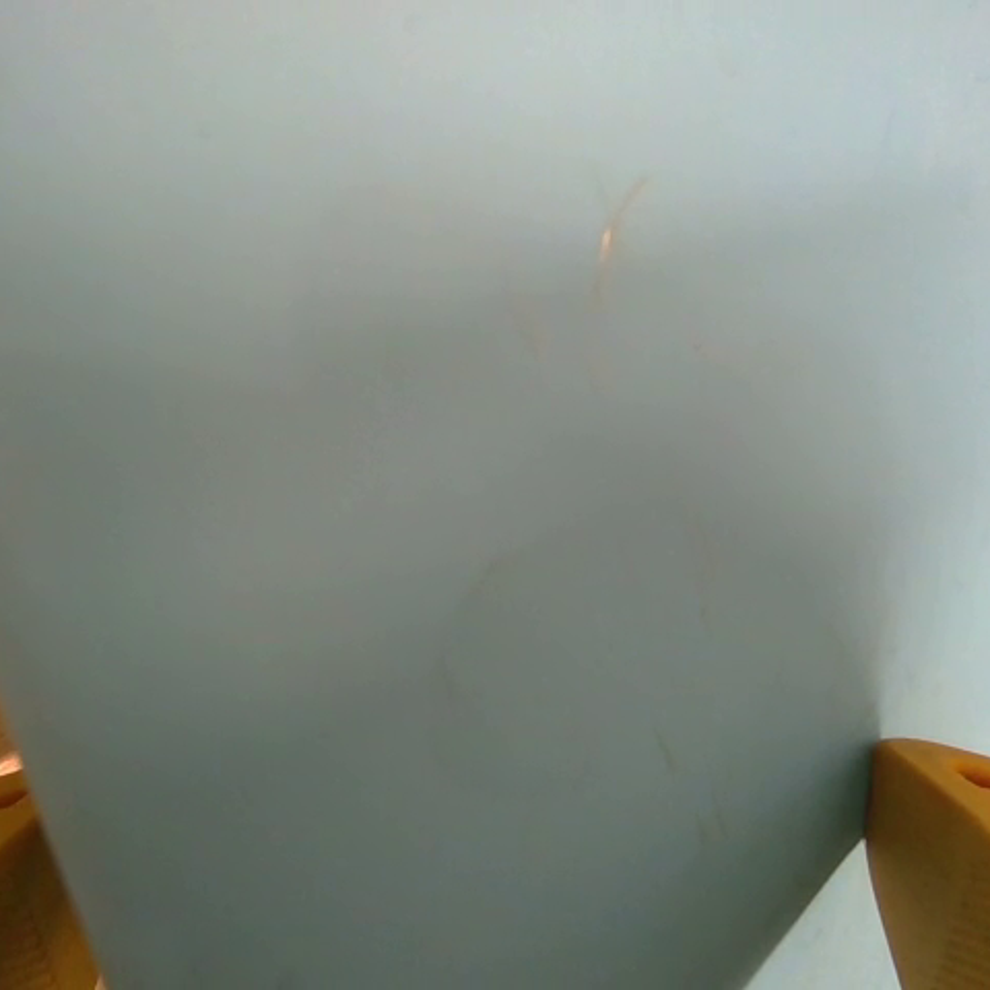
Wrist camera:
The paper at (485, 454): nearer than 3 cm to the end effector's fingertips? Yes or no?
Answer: No
